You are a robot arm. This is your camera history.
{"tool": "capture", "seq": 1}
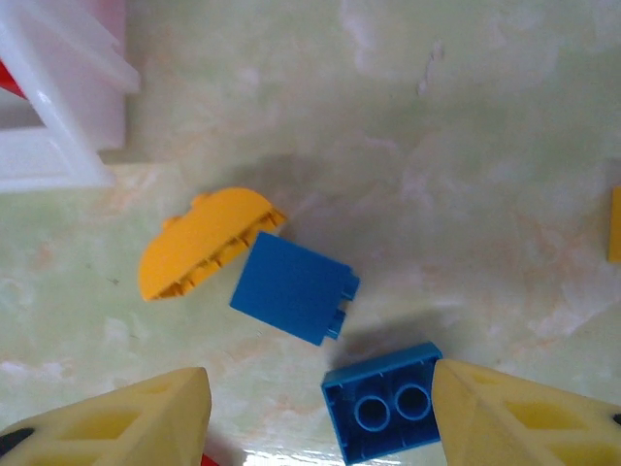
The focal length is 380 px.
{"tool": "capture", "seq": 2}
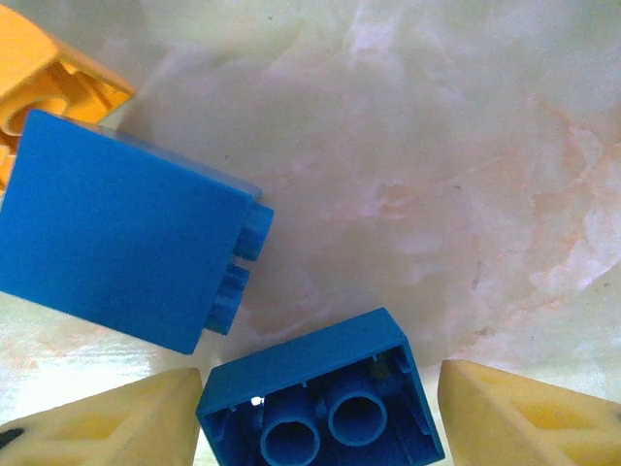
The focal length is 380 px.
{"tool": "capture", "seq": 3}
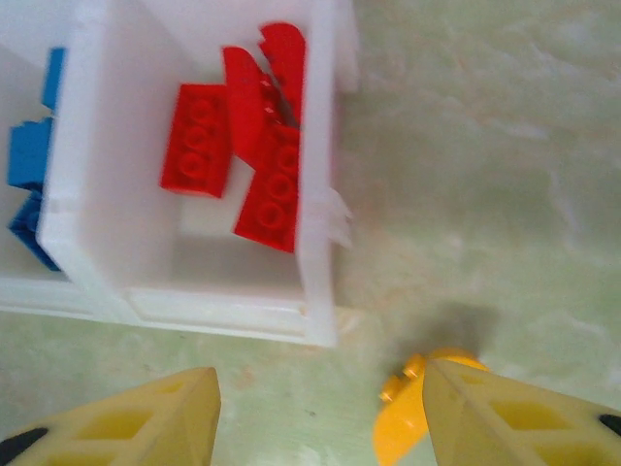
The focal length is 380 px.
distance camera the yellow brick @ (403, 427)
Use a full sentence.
The range from the camera to the yellow brick @ (403, 427) is 164 millimetres.

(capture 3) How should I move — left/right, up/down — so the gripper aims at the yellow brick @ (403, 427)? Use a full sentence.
For a straight-on approach to the yellow brick @ (403, 427), shift the end effector 38 millimetres right and 74 millimetres down.

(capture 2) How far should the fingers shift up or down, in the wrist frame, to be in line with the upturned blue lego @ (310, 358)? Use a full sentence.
For the arm to point straight at the upturned blue lego @ (310, 358), its up/down shift in the gripper's own frame is 8 millimetres up.

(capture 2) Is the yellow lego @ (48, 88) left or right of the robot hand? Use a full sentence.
To line up with the yellow lego @ (48, 88), the gripper must shift left.

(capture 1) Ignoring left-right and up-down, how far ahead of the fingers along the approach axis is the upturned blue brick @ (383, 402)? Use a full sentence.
Ignoring sideways offset, the upturned blue brick @ (383, 402) is ahead of the fingertips along the approach axis by 33 millimetres.

